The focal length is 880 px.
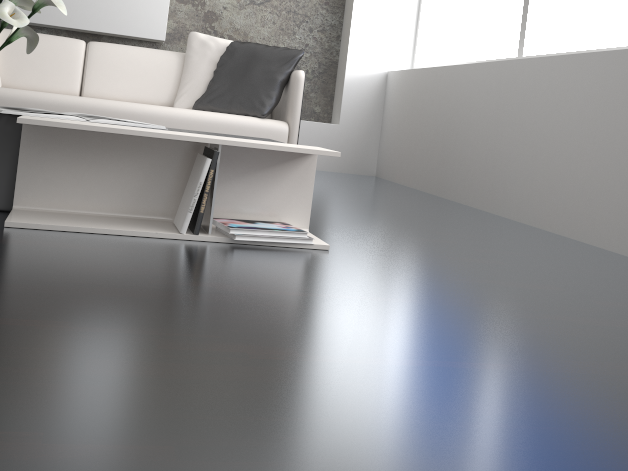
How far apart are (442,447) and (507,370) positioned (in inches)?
18.1

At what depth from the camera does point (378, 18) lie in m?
7.02

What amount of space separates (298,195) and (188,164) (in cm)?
39

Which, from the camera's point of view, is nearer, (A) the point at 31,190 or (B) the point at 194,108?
(A) the point at 31,190

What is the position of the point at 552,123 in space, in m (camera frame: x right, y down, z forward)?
(1.18, -0.55, 4.29)

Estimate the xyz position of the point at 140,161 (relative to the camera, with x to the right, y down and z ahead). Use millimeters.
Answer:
(-569, -246, 2923)

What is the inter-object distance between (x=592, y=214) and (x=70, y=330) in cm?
285

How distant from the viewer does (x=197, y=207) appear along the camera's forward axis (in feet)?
9.08

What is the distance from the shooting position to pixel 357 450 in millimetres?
1158

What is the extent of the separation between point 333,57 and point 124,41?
66.9 inches

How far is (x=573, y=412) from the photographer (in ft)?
4.63

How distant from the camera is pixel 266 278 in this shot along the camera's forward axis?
88.4 inches

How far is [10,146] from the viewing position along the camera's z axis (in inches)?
112

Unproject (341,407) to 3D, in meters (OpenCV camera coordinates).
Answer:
(0.04, 0.25, 1.32)

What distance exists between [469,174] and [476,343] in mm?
3580

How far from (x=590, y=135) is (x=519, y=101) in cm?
80

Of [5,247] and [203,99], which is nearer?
[5,247]

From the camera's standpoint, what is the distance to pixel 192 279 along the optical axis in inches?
83.9

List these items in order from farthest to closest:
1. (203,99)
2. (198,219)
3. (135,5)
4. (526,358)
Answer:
(135,5), (203,99), (198,219), (526,358)

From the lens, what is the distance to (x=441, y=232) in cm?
370

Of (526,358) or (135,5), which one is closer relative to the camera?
(526,358)

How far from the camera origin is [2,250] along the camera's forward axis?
7.32 feet

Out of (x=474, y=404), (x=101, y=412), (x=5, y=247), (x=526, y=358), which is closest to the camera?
(x=101, y=412)
